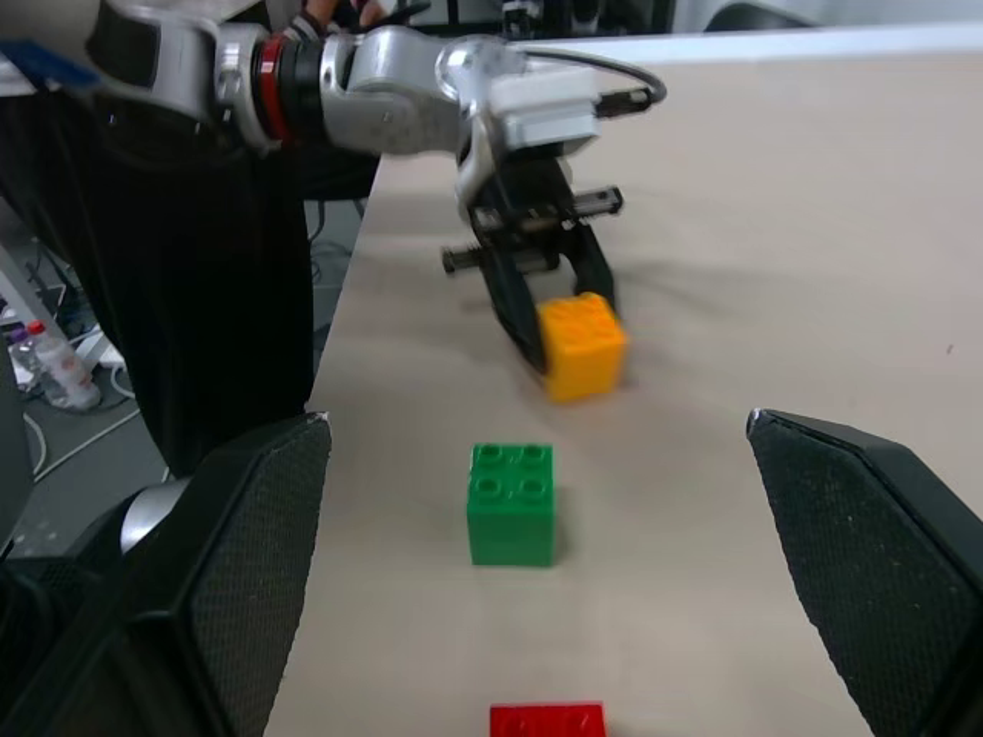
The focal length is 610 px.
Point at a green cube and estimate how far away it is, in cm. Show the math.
Location: (510, 487)
Opposite edges: (511, 446), (511, 564)
Apparent span = 564 - 446 = 118 px
Physical span ~ 4.4 cm
Depth = focal length * physical span / apparent span = 610 * 4.4 / 118 = 22.7 cm
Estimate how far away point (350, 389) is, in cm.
30.1
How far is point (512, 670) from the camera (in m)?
0.198
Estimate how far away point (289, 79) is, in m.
0.317
